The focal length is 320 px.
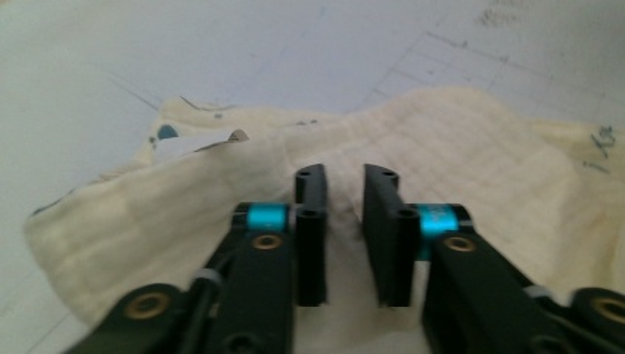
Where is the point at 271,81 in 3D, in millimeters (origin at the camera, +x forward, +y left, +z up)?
(173, 22, 51)

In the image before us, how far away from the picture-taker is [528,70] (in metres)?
0.17

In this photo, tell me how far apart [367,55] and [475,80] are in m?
0.06

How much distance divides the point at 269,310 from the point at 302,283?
0.096 ft

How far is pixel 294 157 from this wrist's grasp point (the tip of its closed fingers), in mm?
22

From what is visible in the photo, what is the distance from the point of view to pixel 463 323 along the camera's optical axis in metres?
0.06

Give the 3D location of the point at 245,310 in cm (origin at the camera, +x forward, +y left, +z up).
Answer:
(5.1, 1.1, -2.1)

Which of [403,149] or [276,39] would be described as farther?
[276,39]

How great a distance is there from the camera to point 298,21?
20.2 cm

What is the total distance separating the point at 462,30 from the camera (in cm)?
19.0

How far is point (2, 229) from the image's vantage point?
133mm

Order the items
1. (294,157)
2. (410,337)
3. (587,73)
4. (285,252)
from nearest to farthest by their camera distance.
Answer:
(285,252), (410,337), (294,157), (587,73)

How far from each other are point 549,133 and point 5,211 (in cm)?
24.2

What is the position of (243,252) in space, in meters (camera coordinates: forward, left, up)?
(0.066, 0.014, -0.016)

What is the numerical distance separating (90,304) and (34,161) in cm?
10.8

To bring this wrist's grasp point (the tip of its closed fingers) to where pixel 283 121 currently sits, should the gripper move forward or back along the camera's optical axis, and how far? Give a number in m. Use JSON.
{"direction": "forward", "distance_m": 0.043}

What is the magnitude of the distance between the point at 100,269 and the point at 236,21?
0.17 meters

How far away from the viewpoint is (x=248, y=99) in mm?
167

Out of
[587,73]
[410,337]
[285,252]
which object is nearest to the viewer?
[285,252]

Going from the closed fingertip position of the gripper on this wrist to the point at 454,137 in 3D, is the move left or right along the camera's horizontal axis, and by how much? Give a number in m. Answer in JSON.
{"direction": "right", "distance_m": 0.043}

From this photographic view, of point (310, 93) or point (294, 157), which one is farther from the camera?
point (310, 93)

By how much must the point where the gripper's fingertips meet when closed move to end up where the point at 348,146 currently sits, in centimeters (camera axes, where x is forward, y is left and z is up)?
(1.2, -0.4, 1.9)

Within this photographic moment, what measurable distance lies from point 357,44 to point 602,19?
0.15 m

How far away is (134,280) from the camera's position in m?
0.09

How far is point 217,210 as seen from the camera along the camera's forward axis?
0.10 metres

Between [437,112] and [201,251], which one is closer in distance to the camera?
[201,251]

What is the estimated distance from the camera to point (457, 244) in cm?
7.1
